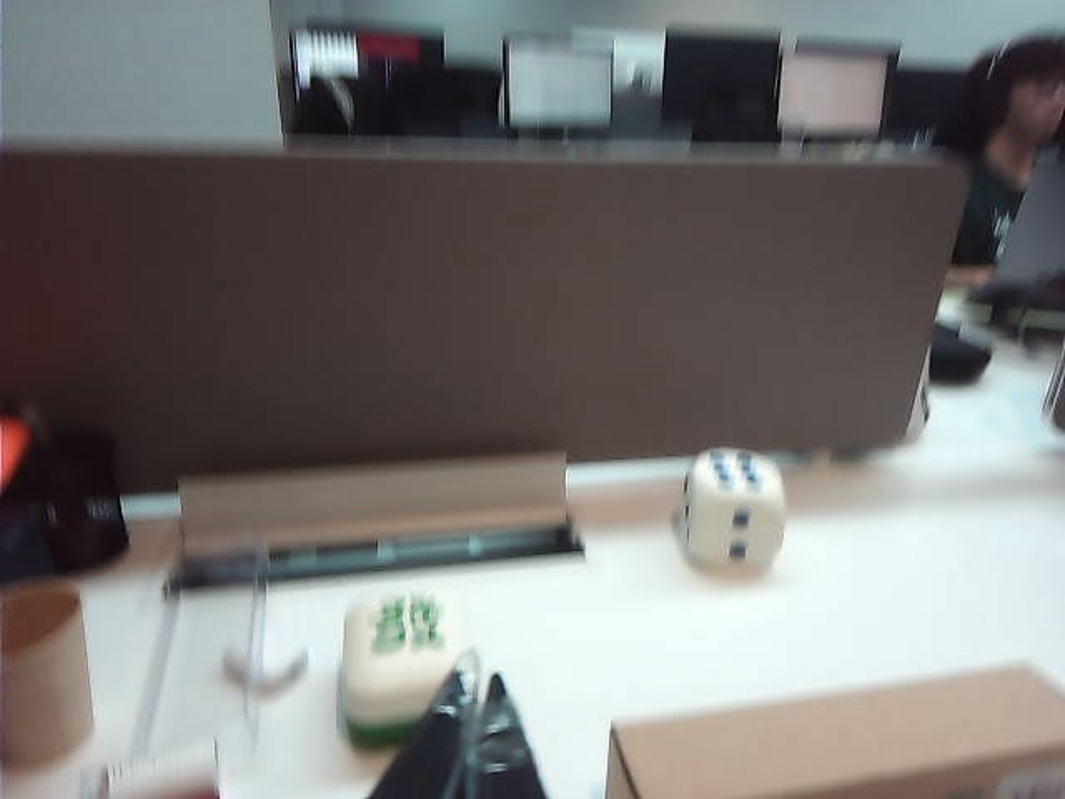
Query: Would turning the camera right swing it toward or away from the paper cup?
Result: away from
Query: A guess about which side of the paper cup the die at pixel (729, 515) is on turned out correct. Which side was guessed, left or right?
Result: right
